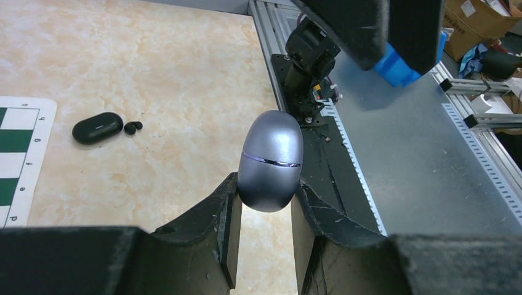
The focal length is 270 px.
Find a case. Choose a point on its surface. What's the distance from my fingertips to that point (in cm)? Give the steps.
Where the fingertips would meet: pixel (265, 182), depth: about 14.9 cm
Case: pixel (271, 158), depth: about 10.7 cm
Ahead = object depth - fingertip depth = 10.7 - 14.9 = -4.2 cm
Right of the fingertips: about 0.2 cm
Down from the fingertips: about -1.5 cm
Total distance = sqrt(ahead^2 + right^2 + down^2) = sqrt((-4.2)^2 + 0.2^2 + (-1.5)^2) = 4.5 cm
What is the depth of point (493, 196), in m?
0.568
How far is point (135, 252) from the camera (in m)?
0.033
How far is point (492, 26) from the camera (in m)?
2.384
